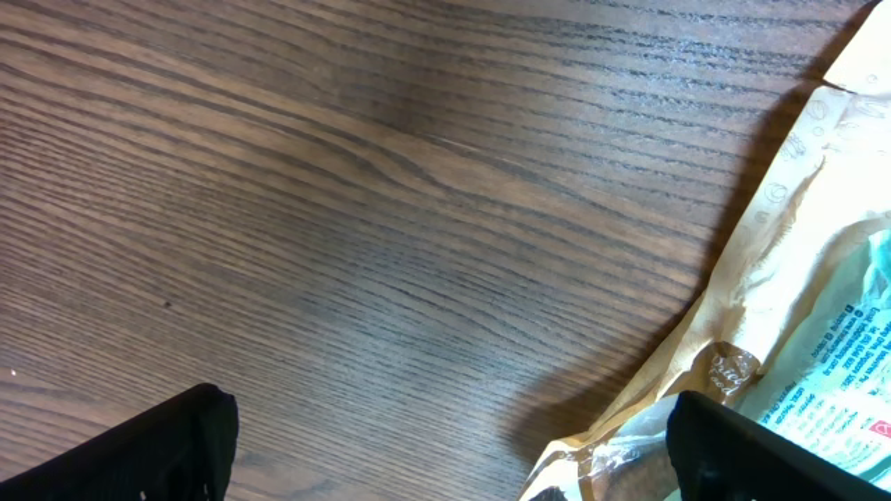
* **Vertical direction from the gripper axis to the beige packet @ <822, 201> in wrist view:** up
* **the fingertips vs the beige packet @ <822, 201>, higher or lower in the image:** lower
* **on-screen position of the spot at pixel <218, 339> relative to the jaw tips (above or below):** above
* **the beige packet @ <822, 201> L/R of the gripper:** right
